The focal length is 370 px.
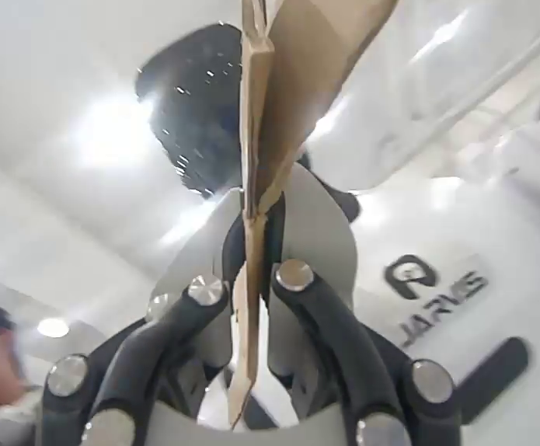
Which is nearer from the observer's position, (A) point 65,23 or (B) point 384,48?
(A) point 65,23

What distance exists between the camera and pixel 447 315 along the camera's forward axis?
9.89 inches

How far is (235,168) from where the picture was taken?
0.379 m

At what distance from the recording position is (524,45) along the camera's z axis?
4659 mm

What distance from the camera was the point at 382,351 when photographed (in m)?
0.081

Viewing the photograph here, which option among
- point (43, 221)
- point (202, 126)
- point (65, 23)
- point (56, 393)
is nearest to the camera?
point (56, 393)

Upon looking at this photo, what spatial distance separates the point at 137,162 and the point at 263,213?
161.50 inches

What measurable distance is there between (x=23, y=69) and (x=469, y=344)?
3.859 m

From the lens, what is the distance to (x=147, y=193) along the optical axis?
13.692 feet

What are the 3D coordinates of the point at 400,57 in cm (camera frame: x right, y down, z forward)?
(152.8, -188.0, 412.1)

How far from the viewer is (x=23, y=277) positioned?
4.280 m

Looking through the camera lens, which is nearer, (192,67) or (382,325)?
(382,325)

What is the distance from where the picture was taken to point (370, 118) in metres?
4.556

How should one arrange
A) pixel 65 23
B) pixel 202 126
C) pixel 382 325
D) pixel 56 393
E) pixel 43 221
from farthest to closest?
pixel 43 221 > pixel 65 23 > pixel 202 126 > pixel 382 325 > pixel 56 393

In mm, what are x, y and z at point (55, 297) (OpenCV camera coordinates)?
(-2624, 929, 4509)

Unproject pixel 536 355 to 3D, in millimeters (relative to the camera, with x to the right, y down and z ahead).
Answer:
(172, 84, 252)

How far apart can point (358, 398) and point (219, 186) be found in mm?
332

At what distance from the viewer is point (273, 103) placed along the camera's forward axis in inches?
3.38

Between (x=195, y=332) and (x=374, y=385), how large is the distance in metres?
0.035

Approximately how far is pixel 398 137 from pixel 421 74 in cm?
85.1

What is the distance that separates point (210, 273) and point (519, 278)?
253mm

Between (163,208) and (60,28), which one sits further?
(163,208)

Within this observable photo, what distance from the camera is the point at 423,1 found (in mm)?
3741
